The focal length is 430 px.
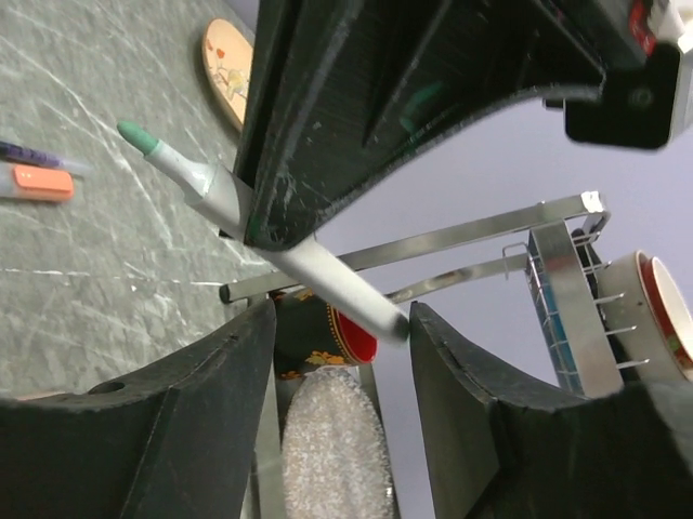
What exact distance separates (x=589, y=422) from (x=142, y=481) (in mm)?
61

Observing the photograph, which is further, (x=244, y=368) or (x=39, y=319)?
(x=39, y=319)

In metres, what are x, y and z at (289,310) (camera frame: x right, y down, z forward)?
(-0.073, 0.060, 0.478)

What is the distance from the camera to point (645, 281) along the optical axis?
405mm

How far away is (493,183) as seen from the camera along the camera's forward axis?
2.455ft

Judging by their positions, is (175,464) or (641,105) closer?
(175,464)

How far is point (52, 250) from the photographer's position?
1.008 feet

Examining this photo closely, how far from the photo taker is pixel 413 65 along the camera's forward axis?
4.03 inches

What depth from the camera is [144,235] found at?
39.9 cm

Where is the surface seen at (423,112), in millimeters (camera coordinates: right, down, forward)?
(19, -39, 114)

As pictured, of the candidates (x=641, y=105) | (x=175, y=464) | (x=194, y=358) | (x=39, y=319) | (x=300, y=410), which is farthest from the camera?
(x=300, y=410)

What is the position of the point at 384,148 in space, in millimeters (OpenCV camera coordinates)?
(8, -29, 111)

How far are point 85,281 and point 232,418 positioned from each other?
0.952ft

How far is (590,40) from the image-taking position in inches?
4.74

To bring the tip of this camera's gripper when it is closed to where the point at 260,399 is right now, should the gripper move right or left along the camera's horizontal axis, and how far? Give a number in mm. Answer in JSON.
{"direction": "left", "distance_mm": 23}

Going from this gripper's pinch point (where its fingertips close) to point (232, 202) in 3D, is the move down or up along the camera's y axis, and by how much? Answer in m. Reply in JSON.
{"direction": "up", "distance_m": 0.031}

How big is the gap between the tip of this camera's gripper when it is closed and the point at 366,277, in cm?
67.1

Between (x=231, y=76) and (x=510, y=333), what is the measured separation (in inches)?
23.89

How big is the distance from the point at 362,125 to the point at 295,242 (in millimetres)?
33

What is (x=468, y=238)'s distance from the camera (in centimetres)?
41.4

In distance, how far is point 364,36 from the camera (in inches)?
3.75

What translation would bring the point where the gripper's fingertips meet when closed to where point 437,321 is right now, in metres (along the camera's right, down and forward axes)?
(0.028, -0.001, -0.031)

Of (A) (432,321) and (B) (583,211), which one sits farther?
(B) (583,211)

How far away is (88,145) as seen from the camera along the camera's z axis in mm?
364

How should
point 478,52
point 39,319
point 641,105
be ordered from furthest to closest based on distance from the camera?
point 39,319, point 641,105, point 478,52

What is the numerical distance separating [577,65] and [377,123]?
69 millimetres
